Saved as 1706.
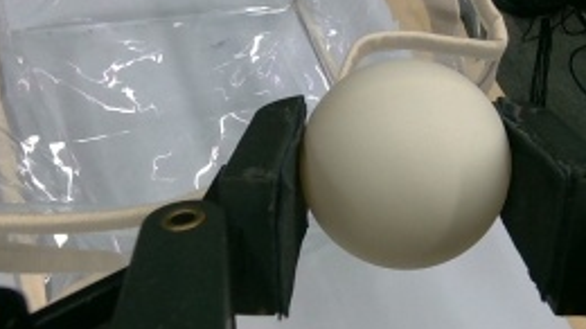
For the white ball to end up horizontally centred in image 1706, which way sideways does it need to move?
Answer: left
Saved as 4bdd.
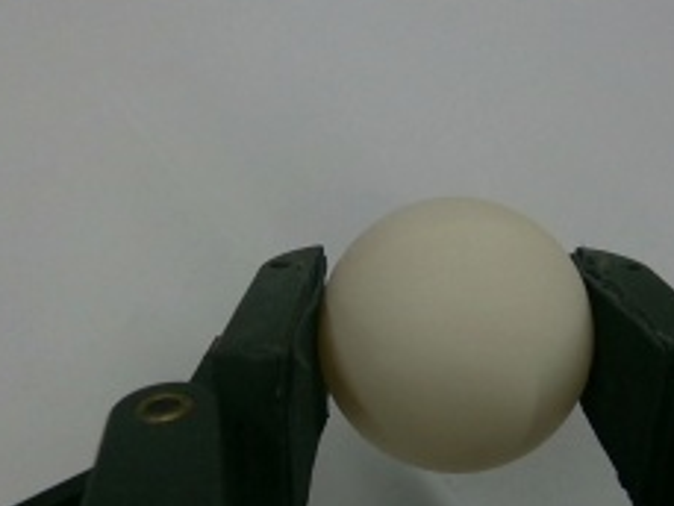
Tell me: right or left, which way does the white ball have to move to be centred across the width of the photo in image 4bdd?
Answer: left
